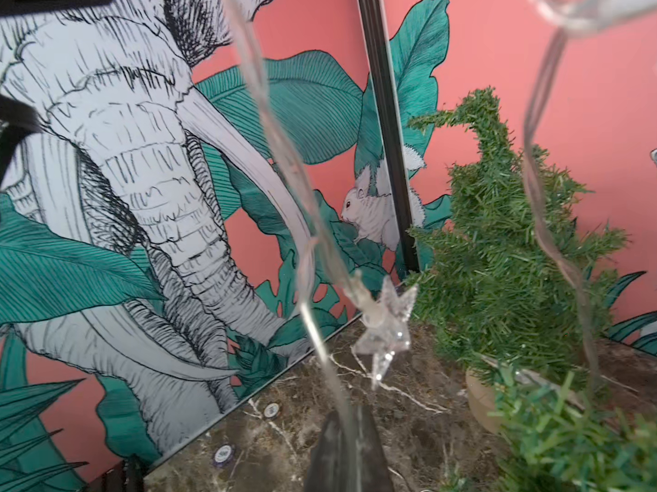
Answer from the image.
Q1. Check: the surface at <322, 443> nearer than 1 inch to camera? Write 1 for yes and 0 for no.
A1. 0

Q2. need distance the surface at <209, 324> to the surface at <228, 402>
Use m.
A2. 0.18 metres

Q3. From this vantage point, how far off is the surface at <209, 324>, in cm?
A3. 59 centimetres

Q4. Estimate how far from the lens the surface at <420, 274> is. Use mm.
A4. 396 millimetres

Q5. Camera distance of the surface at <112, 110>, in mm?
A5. 451 millimetres

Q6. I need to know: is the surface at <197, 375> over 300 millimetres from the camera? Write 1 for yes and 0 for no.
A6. 1

